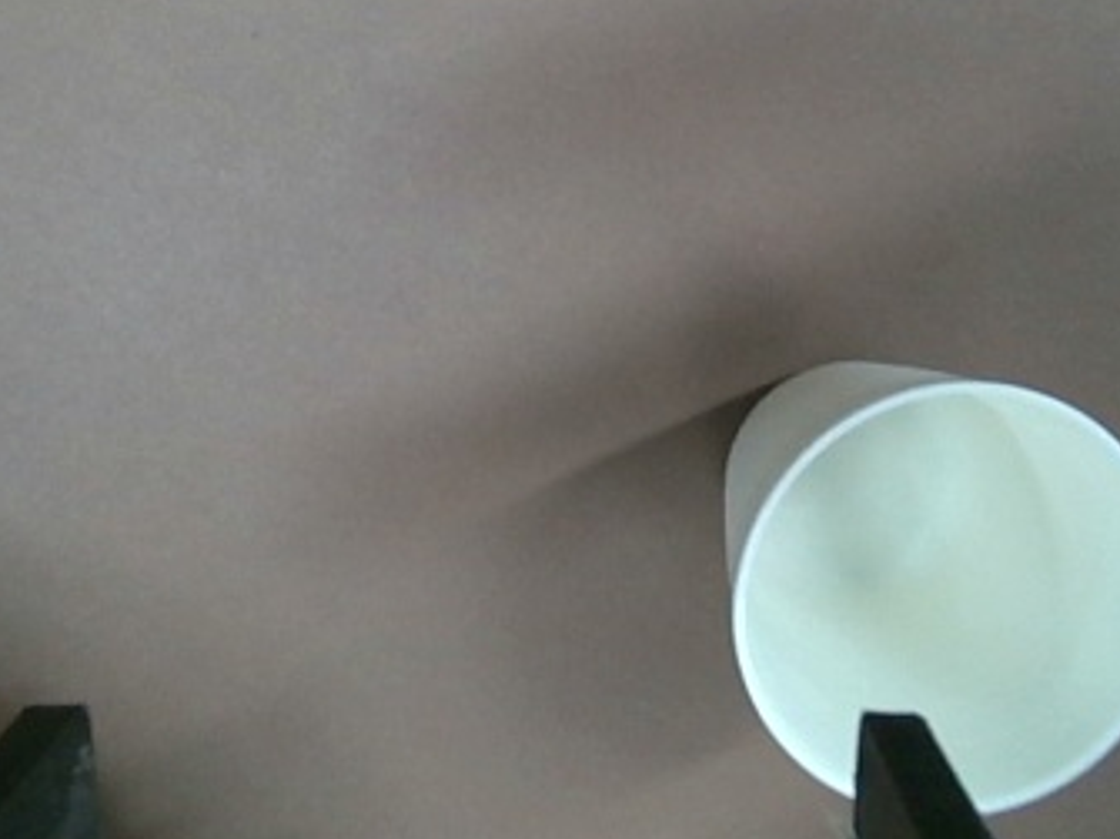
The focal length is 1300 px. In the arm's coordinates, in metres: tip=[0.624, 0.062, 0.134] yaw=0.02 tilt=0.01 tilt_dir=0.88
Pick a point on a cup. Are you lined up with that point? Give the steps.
Cup: at (951, 543)
Going straight down, the gripper lands at: (508, 511)
Error right in the picture ≈ 0.100 m
Error up in the picture ≈ -0.006 m
Picture right, in the arm's axes = (cos(yaw), sin(yaw)) = (cos(0.02), sin(0.02)) = (1.000, 0.020)
Picture up, in the arm's axes = (-sin(yaw), cos(yaw)) = (-0.020, 1.000)
Move = error right × picture right + error up × picture up = 0.100 × (1.000, 0.020) + (-0.006) × (-0.020, 1.000) = (0.100, -0.004) m
New position = tip + move = (0.624, 0.062) + (0.100, -0.004) = (0.724, 0.058) m
Length of the move = √(0.100² + (-0.004)²) = 0.100 m
Lined up (within 0.02 m)? 0.100 ≥ 0.02, so no
